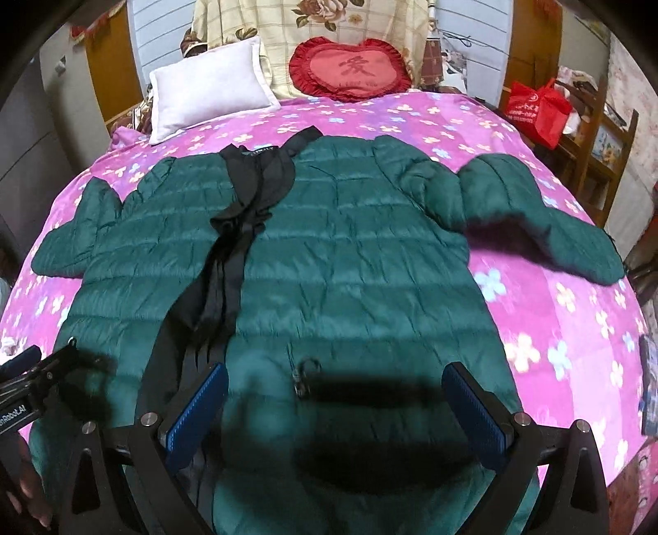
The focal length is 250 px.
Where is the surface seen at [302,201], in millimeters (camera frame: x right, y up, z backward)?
(-31, 100, -265)

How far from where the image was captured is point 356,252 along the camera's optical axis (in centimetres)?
21.5

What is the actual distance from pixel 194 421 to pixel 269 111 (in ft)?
2.52

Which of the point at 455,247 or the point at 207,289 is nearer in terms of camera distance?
the point at 207,289

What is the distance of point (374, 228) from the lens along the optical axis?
23.4 cm

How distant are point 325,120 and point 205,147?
0.28m

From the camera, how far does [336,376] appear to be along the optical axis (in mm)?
150

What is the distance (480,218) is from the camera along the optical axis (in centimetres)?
19.3

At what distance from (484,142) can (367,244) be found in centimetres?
52.6

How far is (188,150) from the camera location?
0.45 meters

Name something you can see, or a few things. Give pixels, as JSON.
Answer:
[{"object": "red bag", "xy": [538, 112]}]

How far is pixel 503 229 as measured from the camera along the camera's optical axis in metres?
0.27

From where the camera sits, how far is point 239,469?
113 mm

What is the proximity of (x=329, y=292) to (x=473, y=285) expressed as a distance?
4.92 inches

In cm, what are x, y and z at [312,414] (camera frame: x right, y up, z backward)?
(-1.1, -7.2, -13.8)

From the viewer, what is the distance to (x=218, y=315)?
0.582ft

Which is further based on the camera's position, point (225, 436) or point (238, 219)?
point (238, 219)

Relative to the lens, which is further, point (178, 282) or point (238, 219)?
point (238, 219)
